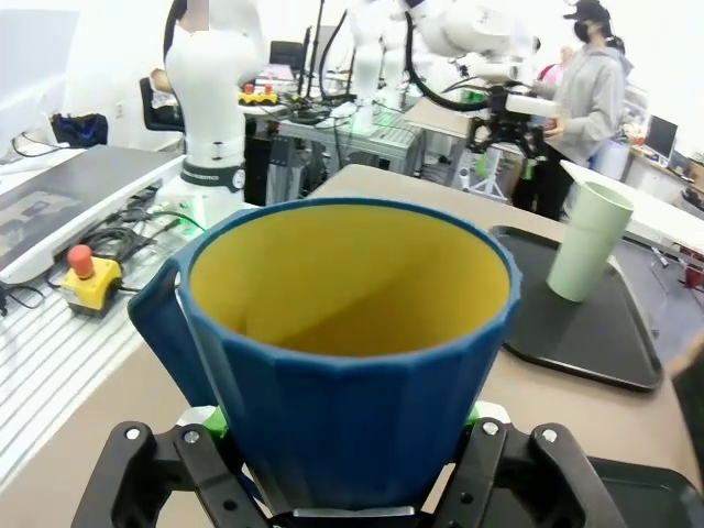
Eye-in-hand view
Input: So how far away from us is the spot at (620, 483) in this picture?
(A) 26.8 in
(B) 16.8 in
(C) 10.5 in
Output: (C) 10.5 in
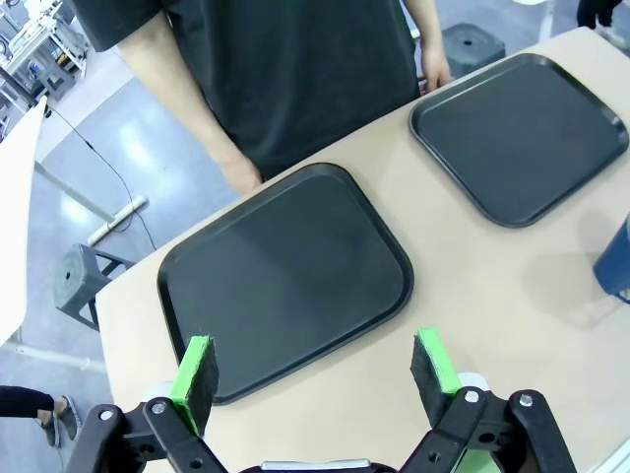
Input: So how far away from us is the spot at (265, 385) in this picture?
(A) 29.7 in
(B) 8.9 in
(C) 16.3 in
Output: (C) 16.3 in
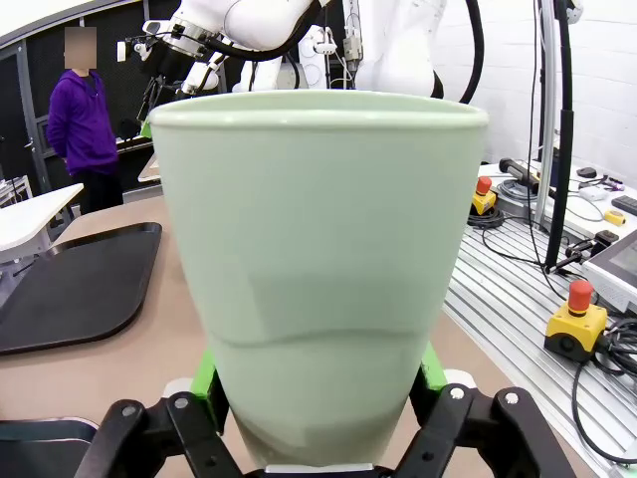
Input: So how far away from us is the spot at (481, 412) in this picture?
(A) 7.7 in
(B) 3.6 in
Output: (B) 3.6 in
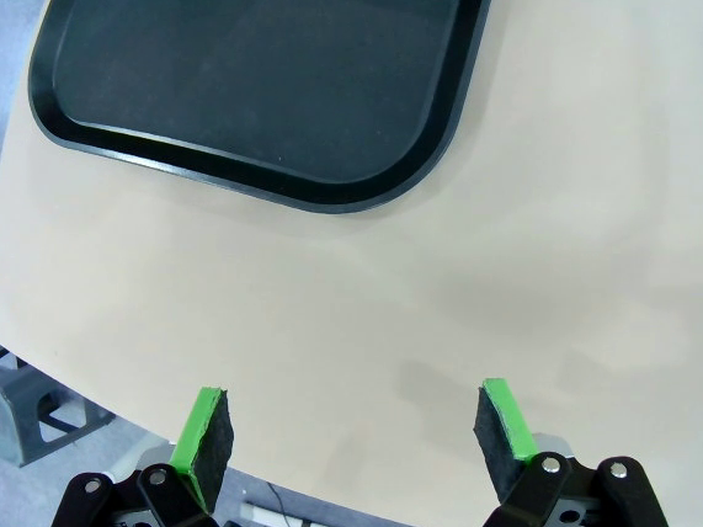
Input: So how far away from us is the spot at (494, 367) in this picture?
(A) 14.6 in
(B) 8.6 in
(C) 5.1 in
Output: (B) 8.6 in
